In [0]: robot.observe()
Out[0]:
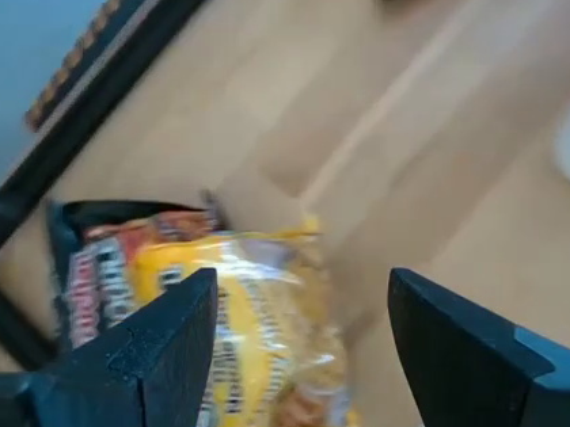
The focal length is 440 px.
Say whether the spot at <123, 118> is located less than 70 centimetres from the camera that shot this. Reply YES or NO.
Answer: YES.
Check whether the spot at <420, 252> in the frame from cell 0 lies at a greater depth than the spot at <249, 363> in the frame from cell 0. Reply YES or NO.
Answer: YES.
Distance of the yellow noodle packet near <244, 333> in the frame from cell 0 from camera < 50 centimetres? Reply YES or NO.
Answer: YES.
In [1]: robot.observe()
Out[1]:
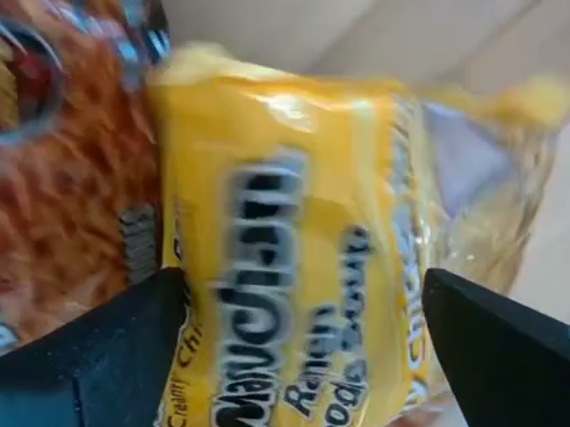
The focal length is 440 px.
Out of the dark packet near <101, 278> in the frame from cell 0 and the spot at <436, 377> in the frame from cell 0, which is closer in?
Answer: The spot at <436, 377> in the frame from cell 0.
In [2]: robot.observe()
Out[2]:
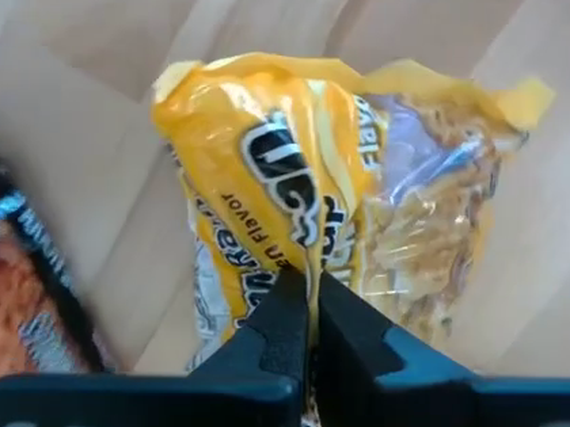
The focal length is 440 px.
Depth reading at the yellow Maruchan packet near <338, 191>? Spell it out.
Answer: Ten centimetres.
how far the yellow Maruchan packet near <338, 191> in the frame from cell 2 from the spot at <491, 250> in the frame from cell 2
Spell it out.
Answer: Eleven centimetres.
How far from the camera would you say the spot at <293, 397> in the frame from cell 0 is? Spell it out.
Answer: Twenty-five centimetres.
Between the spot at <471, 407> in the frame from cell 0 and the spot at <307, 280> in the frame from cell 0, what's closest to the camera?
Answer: The spot at <471, 407> in the frame from cell 0.
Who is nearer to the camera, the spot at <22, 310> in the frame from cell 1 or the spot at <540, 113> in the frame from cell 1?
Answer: The spot at <22, 310> in the frame from cell 1.
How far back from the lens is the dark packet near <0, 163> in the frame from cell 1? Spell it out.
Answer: Eight centimetres.
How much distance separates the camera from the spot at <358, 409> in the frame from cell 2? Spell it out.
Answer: Six centimetres.
